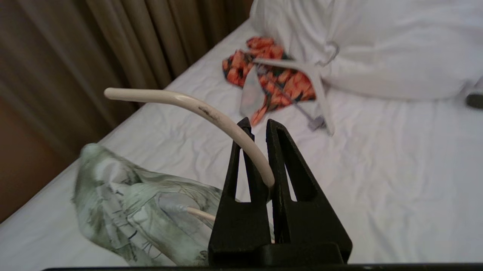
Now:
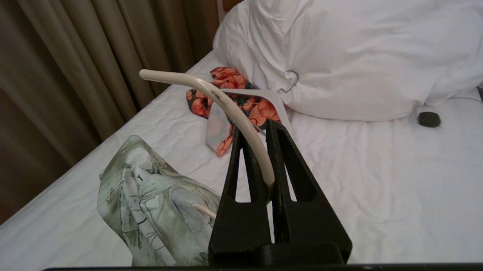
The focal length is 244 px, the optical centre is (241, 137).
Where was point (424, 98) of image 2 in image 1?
[476, 78]
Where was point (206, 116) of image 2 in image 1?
[242, 86]
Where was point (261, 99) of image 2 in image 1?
[297, 72]
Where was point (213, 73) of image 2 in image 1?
[248, 43]
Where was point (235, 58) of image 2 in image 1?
[273, 27]
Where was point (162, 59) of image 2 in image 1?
[196, 25]
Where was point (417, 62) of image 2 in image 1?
[475, 37]
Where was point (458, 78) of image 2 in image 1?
out of view
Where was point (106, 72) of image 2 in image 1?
[144, 39]
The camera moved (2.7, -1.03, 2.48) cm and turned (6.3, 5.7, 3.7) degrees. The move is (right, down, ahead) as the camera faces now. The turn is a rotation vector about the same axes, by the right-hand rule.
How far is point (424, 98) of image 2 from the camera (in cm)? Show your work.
Same point in image 1: (476, 78)
Lens distortion: too large to triangulate
Depth ≈ 74.8 cm
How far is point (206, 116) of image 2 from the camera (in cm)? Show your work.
Same point in image 1: (242, 86)
Lens distortion: small
With the camera's turn undone = (242, 86) rotated by (-6.3, -5.7, -3.7) degrees = (215, 114)
Disparity in x = 215 - 206 = 9 px, too small to triangulate
Depth ≈ 88.9 cm
